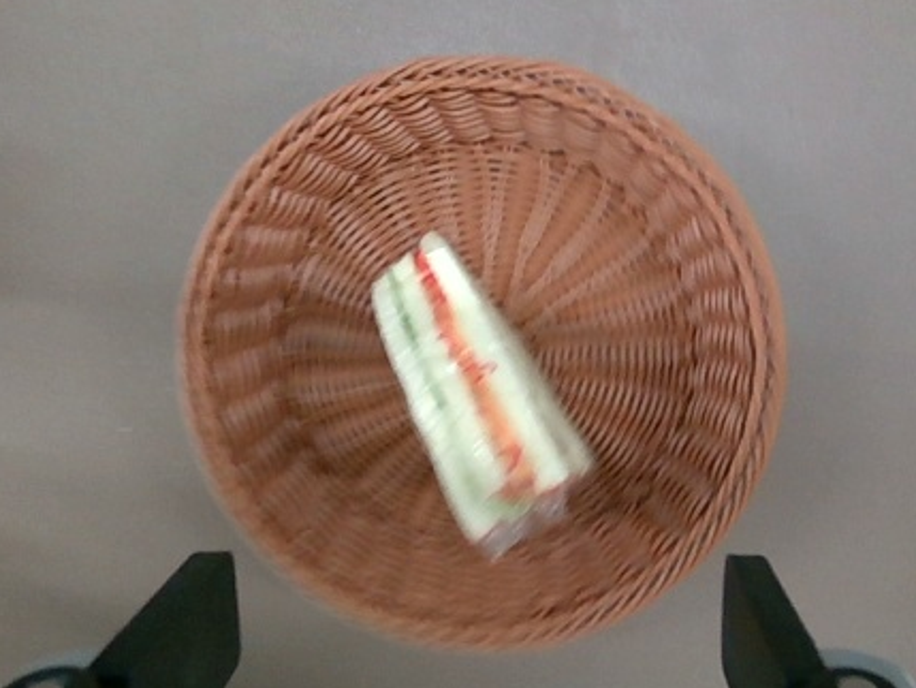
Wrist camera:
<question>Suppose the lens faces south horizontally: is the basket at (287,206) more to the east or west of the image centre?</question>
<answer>east</answer>
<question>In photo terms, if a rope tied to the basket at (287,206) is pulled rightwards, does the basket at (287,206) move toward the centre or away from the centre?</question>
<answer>toward the centre</answer>
